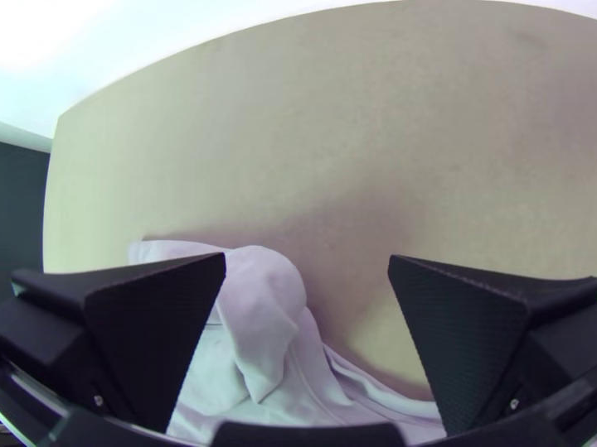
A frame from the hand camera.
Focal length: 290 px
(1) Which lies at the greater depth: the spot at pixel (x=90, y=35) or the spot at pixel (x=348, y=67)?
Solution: The farther one is the spot at pixel (x=90, y=35).
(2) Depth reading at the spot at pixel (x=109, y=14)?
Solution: Close to 0.214 metres.
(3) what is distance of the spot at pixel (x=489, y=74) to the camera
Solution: It's roughly 0.144 metres from the lens.
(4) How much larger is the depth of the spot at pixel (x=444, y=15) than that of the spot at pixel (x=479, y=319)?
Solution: Around 0.098 metres, I think.
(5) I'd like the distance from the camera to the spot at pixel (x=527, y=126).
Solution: 0.135 metres or so.
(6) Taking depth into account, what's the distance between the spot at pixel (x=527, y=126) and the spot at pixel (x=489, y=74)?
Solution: Estimated: 0.046 metres.
